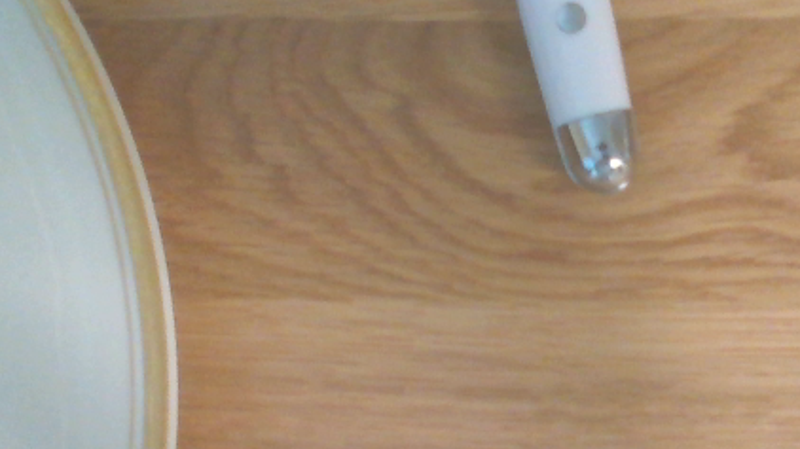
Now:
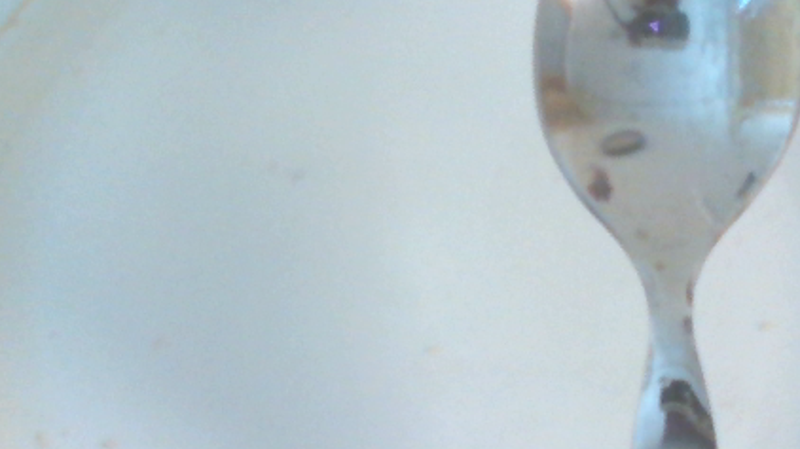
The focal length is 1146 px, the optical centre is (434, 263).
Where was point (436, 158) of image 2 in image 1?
out of view
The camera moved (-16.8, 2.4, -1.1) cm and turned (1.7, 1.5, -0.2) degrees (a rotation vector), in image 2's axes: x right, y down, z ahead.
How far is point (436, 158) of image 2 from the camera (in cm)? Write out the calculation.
Match in image 1: out of view, so can't triangulate
Depth by eye ~ 22.0 cm
